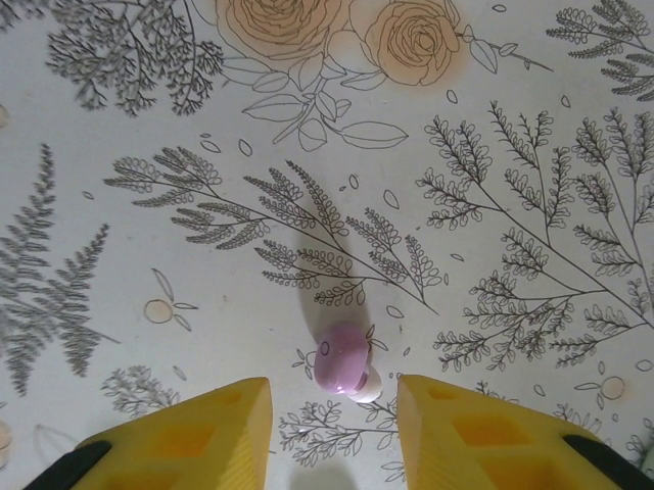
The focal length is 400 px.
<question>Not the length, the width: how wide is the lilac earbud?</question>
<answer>18 mm.</answer>
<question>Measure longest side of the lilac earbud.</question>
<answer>26 mm.</answer>
